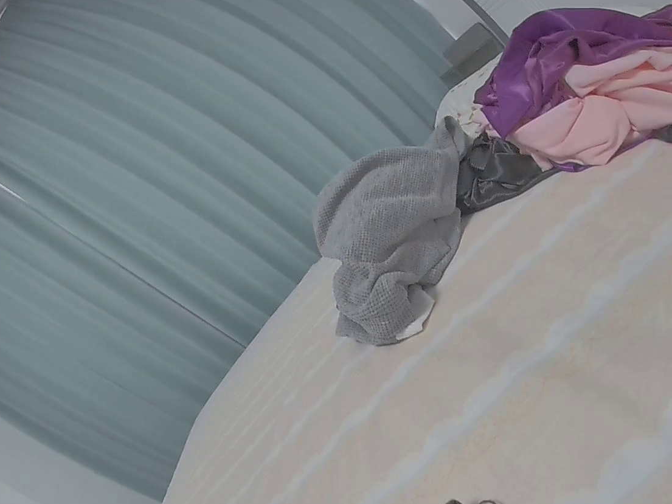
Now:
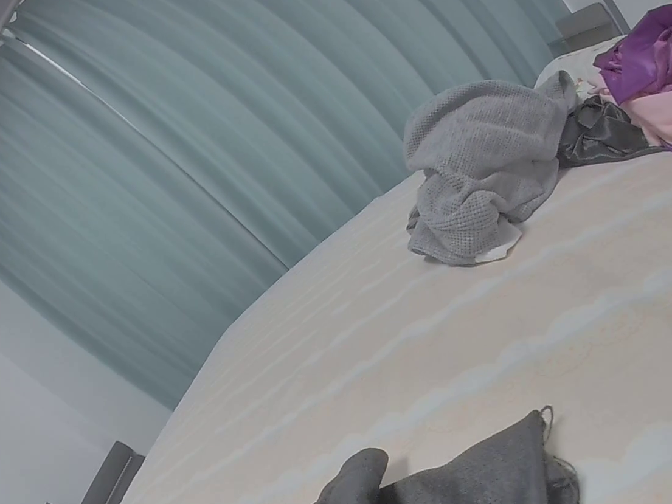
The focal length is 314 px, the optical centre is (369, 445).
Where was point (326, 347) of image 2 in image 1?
[284, 440]
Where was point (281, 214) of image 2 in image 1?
[228, 295]
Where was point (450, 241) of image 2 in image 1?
[369, 327]
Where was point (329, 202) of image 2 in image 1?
[269, 276]
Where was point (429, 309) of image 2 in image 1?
[363, 396]
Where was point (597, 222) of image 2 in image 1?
[499, 276]
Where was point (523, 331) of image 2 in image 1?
[442, 413]
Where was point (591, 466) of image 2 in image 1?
out of view
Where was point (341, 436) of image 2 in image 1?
out of view
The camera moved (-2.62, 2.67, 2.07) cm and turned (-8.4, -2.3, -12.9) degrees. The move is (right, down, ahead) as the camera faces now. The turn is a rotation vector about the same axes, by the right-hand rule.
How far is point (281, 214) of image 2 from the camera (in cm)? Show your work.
Same point in image 1: (228, 295)
Lens distortion: too large to triangulate
Depth by eye ≈ 121.0 cm
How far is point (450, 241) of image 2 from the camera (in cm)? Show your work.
Same point in image 1: (369, 327)
Lens distortion: too large to triangulate
Depth by eye ≈ 20.9 cm
